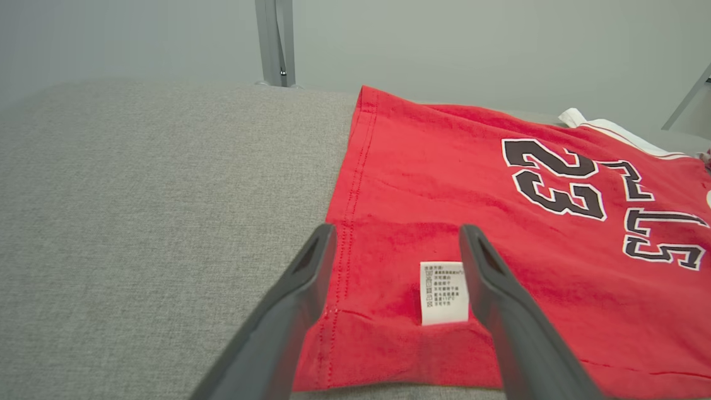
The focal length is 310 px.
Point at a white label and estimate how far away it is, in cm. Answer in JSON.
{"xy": [444, 292], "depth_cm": 14.8}
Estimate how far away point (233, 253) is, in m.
0.174
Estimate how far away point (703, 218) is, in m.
0.256
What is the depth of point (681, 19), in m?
0.588
